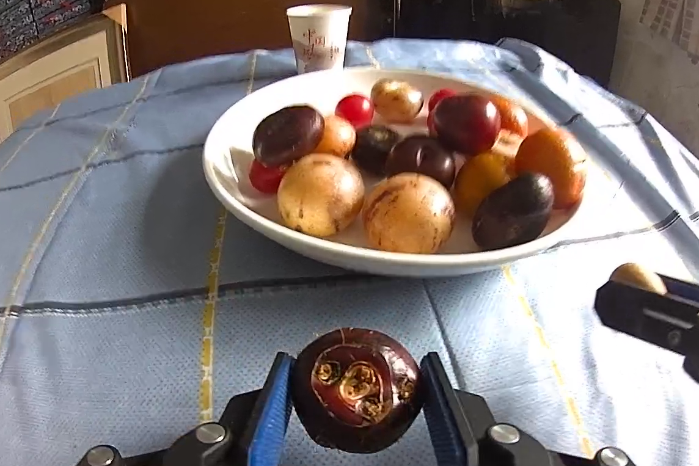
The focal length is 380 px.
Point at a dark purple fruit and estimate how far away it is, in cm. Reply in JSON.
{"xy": [356, 401], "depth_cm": 10.1}
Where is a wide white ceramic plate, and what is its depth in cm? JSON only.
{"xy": [227, 156], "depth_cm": 22.6}
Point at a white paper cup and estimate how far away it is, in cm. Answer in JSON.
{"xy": [319, 26], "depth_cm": 33.7}
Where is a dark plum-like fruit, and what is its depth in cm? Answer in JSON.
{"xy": [512, 217], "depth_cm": 16.3}
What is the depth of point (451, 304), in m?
0.181
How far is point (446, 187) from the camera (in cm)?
19.9
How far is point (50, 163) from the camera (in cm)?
28.5
